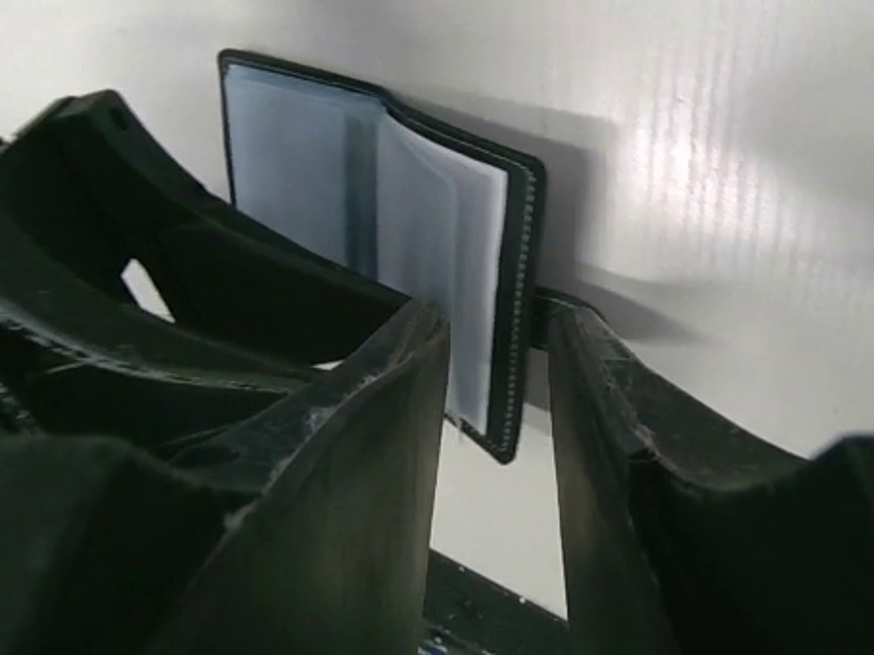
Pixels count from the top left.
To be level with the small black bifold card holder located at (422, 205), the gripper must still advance 8 cm.
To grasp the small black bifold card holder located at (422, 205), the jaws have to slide left.
